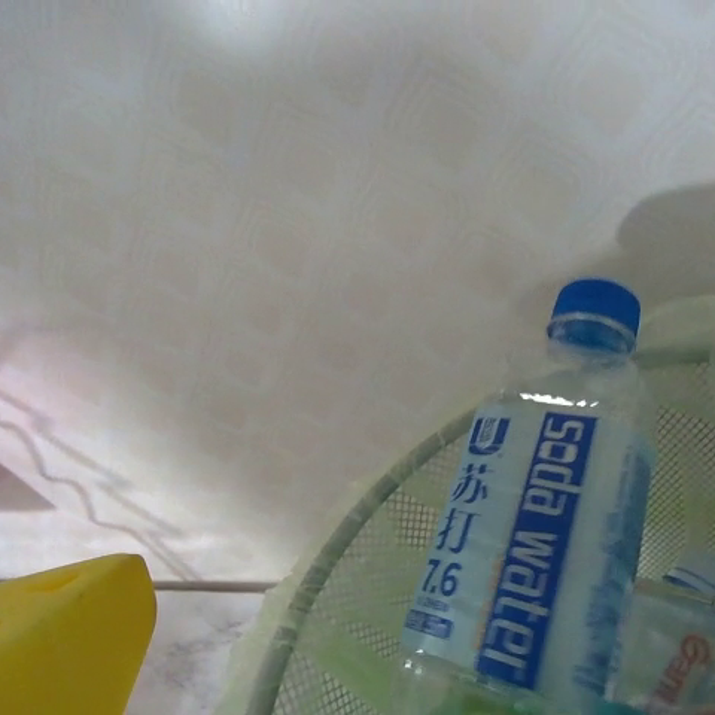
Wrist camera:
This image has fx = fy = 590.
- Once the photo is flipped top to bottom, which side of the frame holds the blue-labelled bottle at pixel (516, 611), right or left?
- Right.
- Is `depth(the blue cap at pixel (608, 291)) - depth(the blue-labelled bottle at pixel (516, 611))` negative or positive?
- Positive.
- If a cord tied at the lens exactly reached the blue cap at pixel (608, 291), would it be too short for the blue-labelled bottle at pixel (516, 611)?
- No.
